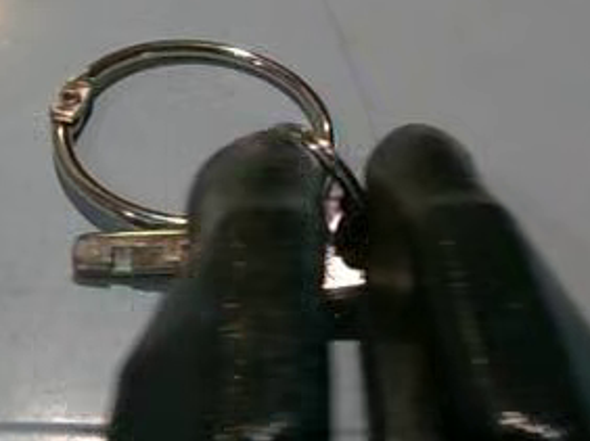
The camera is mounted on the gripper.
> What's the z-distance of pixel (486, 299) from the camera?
70 millimetres, roughly.
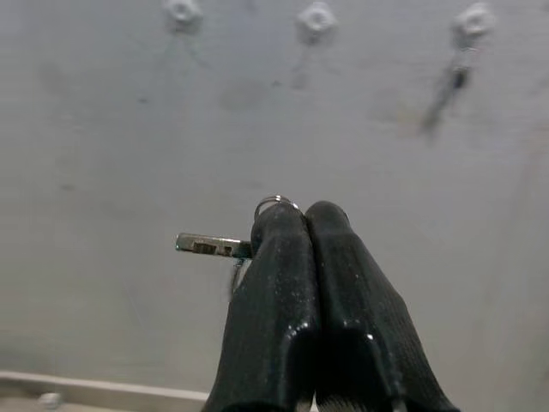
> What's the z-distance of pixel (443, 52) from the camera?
545 millimetres, roughly.
